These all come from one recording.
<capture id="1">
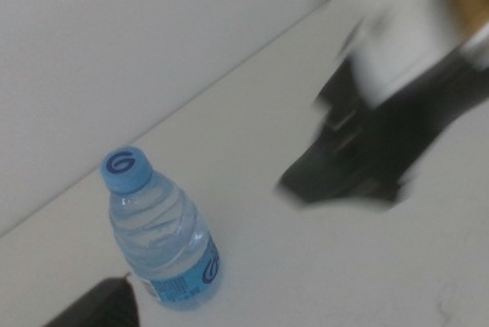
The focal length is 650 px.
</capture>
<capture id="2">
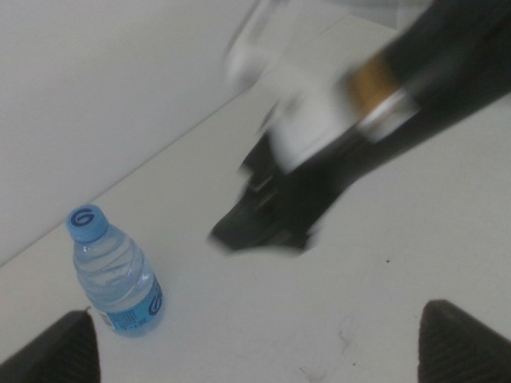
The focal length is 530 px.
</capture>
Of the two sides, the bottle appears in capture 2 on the left.
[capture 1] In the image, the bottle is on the left.
